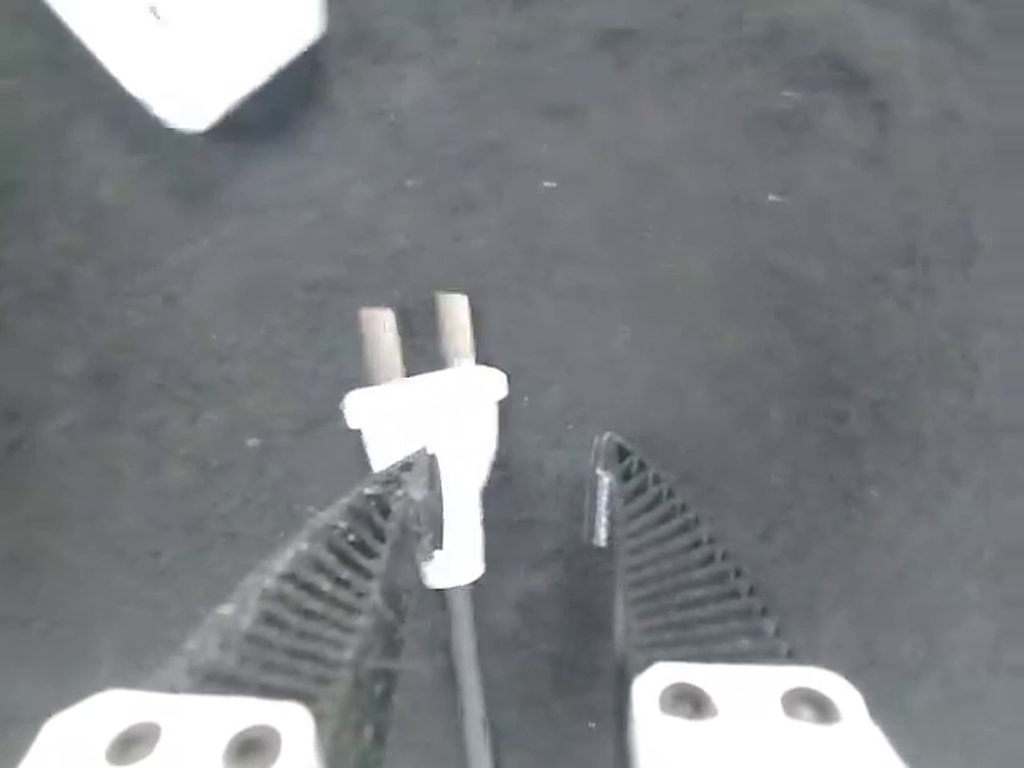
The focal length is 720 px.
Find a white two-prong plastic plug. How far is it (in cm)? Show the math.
Location: (442, 412)
Opposite edges: (357, 430), (495, 447)
Size in the image = √((495 - 357)² + (447 - 430)²) = 139 px
Actual size ≈ 2.4 cm
Distance from the camera = focal length × actual size / size in the image = 720 × 2.4 / 139 = 12.4 cm
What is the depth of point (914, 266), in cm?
14.5
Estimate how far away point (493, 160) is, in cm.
12.6
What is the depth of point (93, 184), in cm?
11.5
